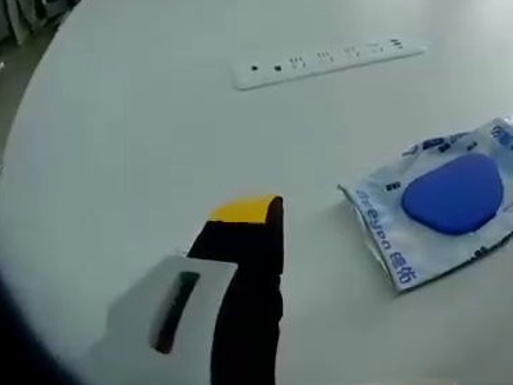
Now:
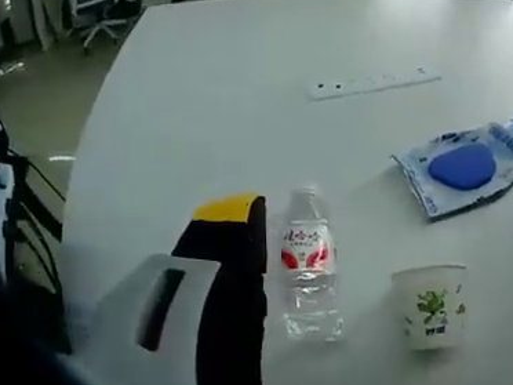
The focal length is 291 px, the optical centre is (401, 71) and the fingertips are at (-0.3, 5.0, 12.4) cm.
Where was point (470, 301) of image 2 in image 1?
out of view
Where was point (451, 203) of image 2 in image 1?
[435, 261]
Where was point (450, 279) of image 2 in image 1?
out of view
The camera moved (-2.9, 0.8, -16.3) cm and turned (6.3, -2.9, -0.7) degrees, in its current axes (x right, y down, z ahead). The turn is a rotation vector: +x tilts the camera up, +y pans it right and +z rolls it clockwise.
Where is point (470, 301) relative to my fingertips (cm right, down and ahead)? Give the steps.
Same point in image 1: out of view, so can't triangulate
Depth ~ 23.4 cm
Right of the camera ~ 7.5 cm
Down from the camera ~ 24.9 cm
From the fingertips = (right, down, depth) - fingertips = (7.5, 24.9, 23.4) - (-0.3, 5.0, 12.4) = (7.8, 19.9, 11.0) cm
If I closed now, would that point be between the fingertips? no
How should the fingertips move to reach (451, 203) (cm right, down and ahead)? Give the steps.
Same point in image 1: (435, 261)
Lens distortion: too large to triangulate
Depth ~ 34.5 cm
Right of the camera ~ 6.5 cm
Down from the camera ~ 17.1 cm
From the fingertips = (right, down, depth) - fingertips = (6.5, 17.1, 34.5) - (-0.3, 5.0, 12.4) = (6.8, 12.1, 22.1) cm
If I closed now, would that point be between the fingertips? no
